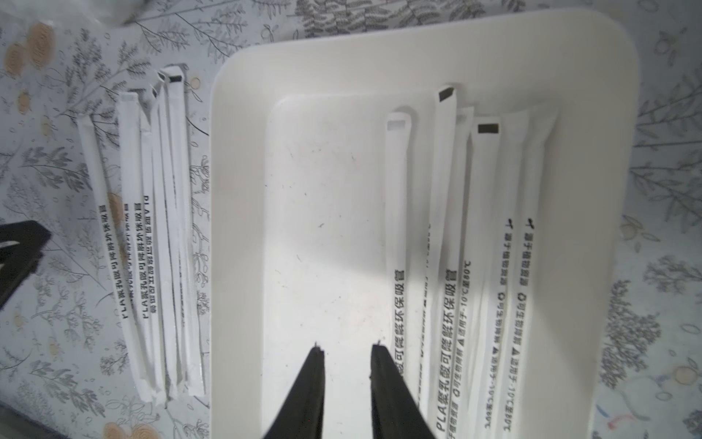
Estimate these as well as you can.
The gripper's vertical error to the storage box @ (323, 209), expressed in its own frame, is 21 millimeters up.
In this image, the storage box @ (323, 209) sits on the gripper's left.
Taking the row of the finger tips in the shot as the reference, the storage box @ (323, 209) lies above it.
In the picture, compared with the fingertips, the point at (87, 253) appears higher.
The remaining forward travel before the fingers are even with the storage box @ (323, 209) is 84 millimeters.
